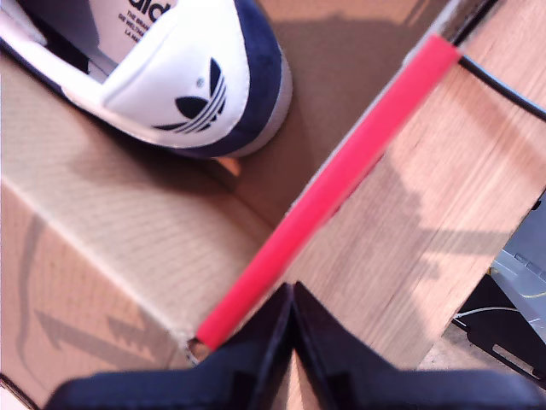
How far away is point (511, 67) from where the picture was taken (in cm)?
16.3

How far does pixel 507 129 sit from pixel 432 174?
3.6 cm

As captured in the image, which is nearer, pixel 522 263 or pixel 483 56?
pixel 483 56

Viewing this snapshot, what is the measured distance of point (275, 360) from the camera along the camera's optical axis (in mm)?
92

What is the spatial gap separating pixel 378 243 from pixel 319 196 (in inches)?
4.59

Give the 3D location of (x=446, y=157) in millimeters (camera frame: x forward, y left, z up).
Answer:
(175, -74, 25)

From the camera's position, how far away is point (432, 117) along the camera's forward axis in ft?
0.572

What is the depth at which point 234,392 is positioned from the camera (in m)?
0.056

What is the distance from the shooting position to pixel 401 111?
0.074m

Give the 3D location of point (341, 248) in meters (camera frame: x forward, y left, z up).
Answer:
(0.192, -0.029, -0.018)

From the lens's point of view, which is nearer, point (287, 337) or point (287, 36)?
point (287, 337)

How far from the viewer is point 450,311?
184mm

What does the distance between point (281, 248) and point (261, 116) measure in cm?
8.6

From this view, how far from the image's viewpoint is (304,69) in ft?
0.612

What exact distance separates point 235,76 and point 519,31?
12.1cm

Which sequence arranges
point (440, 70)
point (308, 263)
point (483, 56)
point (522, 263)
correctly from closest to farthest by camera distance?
point (440, 70) < point (483, 56) < point (308, 263) < point (522, 263)

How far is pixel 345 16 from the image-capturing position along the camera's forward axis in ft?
0.586
